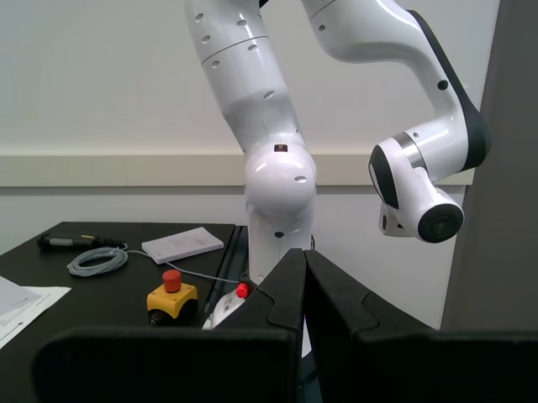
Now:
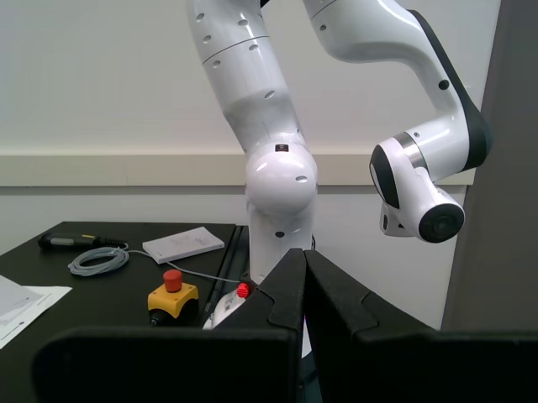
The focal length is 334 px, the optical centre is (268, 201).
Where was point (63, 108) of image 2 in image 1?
[85, 165]
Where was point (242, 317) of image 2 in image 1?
on the gripper
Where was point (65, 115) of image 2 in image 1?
[84, 171]
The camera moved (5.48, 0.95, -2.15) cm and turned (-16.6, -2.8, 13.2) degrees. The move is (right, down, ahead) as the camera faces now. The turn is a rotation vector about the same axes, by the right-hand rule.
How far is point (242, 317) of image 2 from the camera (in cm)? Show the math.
In image 1: it moves with the camera, so can't triangulate
Depth ~ 6.4 cm
